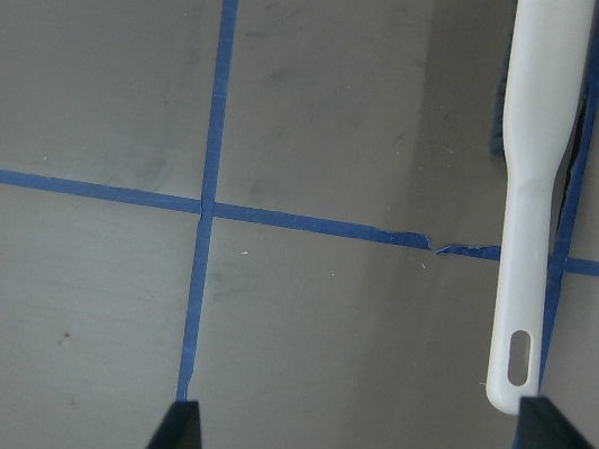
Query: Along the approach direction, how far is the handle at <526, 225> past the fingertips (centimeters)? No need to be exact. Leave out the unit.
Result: 12
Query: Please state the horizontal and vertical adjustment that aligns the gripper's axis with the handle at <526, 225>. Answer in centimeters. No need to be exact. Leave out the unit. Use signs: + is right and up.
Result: (+10, +5)
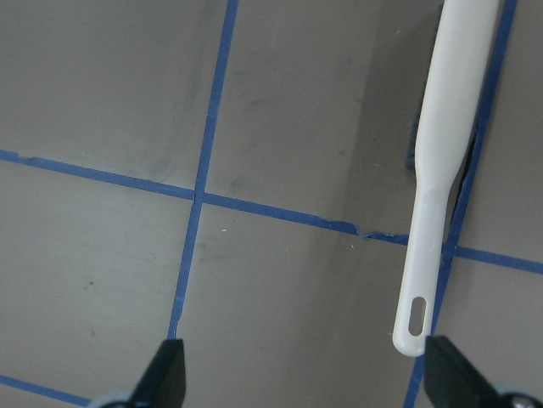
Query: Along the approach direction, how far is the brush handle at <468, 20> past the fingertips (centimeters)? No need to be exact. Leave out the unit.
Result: 14
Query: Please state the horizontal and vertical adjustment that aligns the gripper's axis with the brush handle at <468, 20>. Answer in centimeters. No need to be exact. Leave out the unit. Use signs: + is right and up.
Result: (+13, +18)
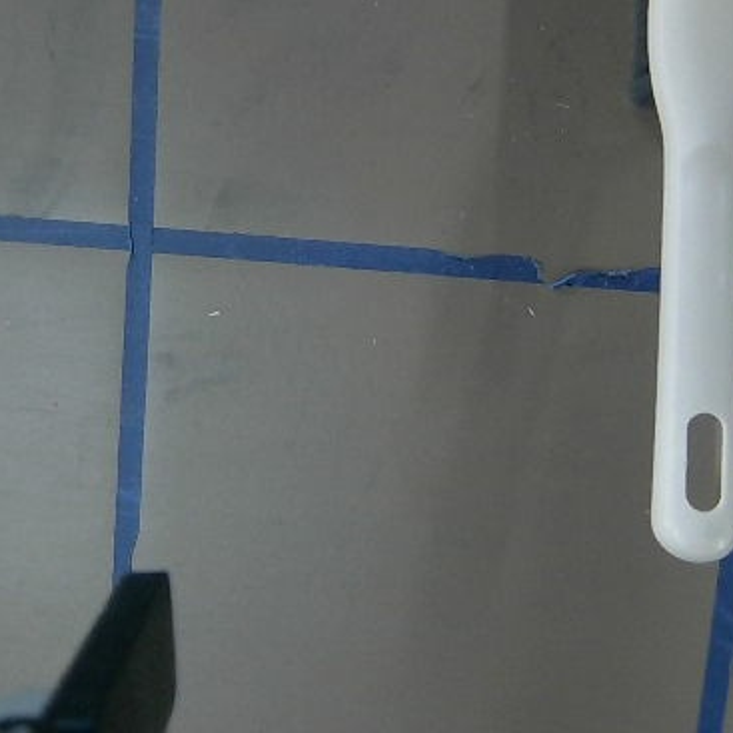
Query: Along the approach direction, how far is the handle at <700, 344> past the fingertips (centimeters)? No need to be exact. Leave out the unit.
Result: 11
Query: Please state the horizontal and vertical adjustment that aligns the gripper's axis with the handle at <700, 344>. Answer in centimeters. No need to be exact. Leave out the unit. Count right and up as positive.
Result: (+8, +2)
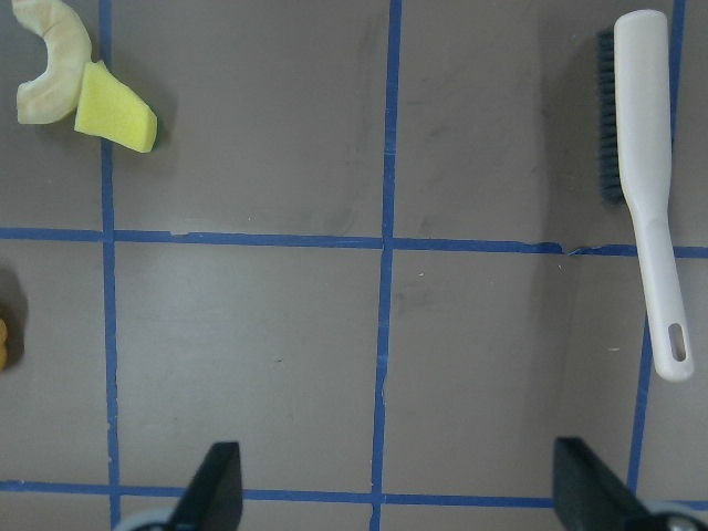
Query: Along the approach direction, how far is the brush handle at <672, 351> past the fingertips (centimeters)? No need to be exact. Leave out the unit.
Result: 21
